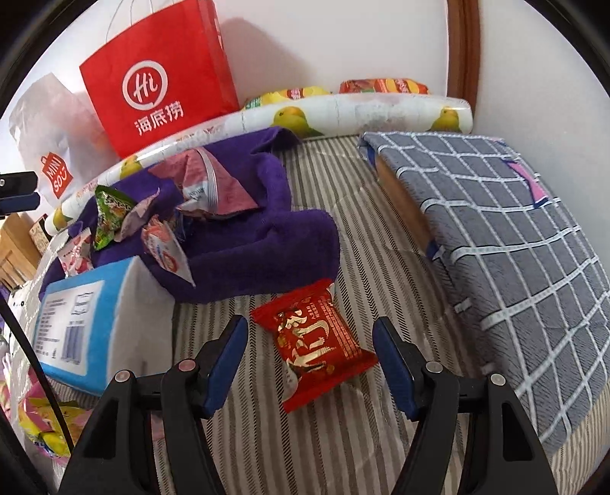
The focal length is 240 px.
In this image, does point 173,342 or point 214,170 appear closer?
point 173,342

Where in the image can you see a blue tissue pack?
(88, 331)

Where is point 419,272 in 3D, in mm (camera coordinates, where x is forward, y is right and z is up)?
(158, 80, -10)

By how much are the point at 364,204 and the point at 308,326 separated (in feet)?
0.442

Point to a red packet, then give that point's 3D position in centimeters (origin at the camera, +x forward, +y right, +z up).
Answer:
[318,339], at (11.6, 0.5, -4.1)

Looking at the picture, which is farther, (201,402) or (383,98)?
(383,98)

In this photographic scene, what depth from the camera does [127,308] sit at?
0.102 meters

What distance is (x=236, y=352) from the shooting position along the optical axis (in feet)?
0.316

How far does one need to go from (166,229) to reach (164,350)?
0.082 m

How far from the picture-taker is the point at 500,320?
9.1 centimetres

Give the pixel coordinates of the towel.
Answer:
[244, 244]

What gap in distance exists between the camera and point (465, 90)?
33.2 centimetres

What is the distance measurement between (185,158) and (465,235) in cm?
21.6

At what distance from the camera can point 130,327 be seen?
0.100 metres

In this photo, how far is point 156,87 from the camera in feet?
0.717

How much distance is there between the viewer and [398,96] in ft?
0.866

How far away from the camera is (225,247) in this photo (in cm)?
18.0

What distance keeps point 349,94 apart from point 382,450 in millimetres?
377

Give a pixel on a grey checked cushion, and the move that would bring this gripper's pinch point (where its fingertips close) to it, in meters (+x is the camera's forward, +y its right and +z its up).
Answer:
[507, 244], offset (-0.001, 0.146, 0.048)

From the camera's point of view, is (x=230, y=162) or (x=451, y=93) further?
(x=451, y=93)

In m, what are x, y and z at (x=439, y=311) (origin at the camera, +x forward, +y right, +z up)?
(0.137, 0.087, -0.035)
